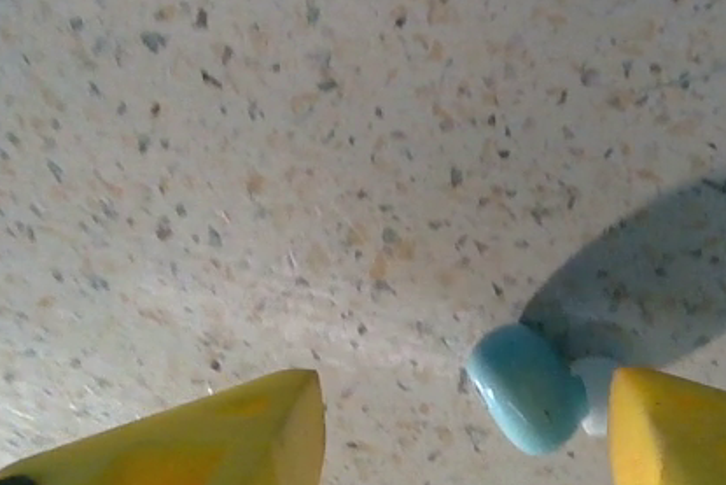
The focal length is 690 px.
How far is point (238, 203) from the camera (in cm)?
12.1
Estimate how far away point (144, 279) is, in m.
0.13
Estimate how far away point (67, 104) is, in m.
0.12
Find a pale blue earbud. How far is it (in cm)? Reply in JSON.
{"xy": [527, 389], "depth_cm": 10.9}
